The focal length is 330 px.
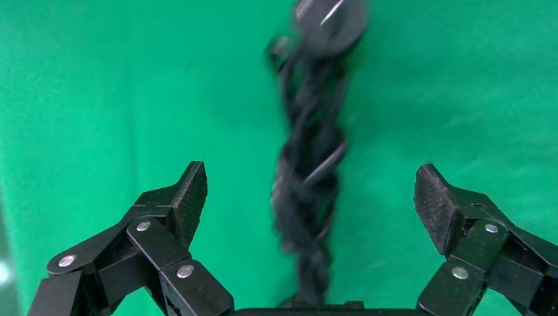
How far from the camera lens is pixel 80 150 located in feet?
0.867

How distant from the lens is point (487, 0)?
16.5 centimetres

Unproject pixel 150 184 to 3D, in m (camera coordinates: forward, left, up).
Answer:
(0.251, 0.097, -0.020)

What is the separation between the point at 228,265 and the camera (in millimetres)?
247

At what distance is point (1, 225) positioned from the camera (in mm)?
315

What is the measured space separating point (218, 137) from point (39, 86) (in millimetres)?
160

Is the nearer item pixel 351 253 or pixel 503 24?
pixel 503 24

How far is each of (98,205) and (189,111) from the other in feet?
0.395

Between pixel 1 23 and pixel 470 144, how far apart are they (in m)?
0.350

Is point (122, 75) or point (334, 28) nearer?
point (334, 28)

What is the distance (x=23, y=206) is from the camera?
30.0 cm

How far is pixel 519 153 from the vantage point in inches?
6.74

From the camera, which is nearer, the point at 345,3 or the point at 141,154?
the point at 345,3

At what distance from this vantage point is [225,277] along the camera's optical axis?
0.251 meters

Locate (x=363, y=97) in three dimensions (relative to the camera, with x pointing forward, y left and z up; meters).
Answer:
(0.191, -0.050, 0.036)

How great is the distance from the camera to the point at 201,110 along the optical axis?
22.3cm

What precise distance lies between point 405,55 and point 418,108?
31 mm

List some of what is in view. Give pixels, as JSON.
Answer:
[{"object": "power cord", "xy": [310, 175]}]
